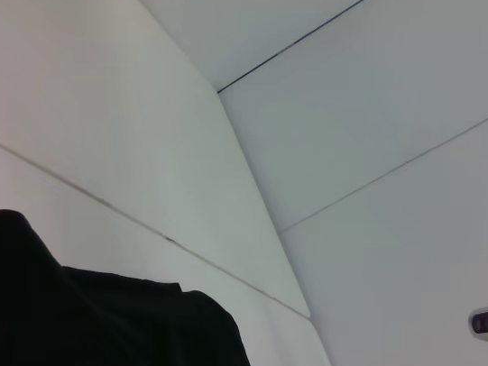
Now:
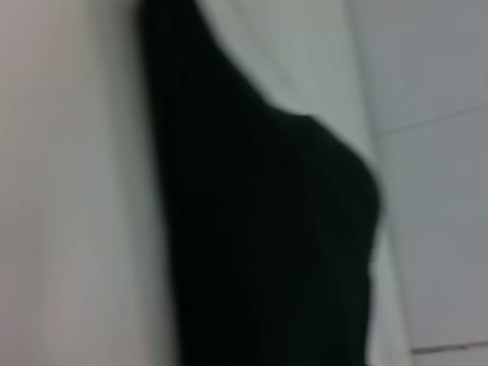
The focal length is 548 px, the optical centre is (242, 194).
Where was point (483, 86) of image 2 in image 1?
[360, 167]
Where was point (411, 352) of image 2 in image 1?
out of view
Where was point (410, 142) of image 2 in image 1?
[313, 232]
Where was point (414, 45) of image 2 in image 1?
[291, 143]
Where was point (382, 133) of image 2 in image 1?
[285, 229]
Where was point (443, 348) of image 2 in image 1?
out of view
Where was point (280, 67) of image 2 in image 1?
[159, 232]
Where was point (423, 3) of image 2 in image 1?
[289, 104]
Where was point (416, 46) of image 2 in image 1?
[293, 143]
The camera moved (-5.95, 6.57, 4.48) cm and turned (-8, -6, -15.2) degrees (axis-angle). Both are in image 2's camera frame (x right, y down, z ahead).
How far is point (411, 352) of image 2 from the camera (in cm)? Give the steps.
Same point in image 1: out of view, so can't triangulate
Depth ~ 83.4 cm
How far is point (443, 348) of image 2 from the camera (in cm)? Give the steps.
Same point in image 1: out of view, so can't triangulate
Depth ~ 81.6 cm
